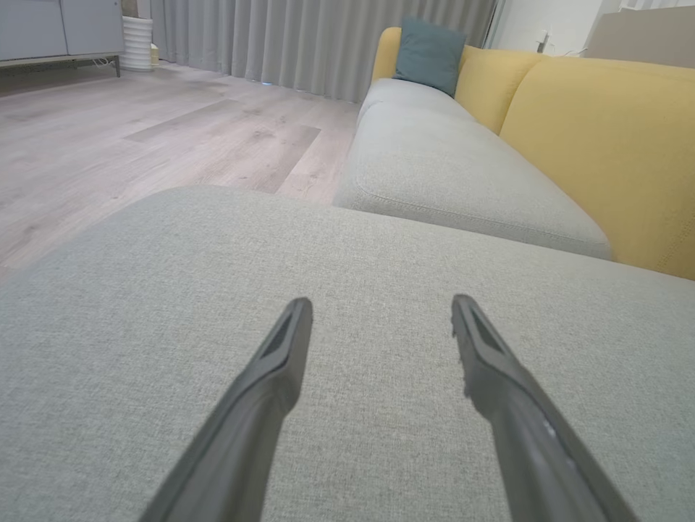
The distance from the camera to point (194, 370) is two hundred twenty-five millimetres.
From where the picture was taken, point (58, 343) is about two hundred thirty-three millimetres away.
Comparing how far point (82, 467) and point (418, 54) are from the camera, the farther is point (418, 54).
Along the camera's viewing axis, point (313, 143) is two thousand fifty-eight millimetres out.
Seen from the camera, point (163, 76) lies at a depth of two thousand nine hundred fifty millimetres.
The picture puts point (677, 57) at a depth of nine hundred ninety millimetres.
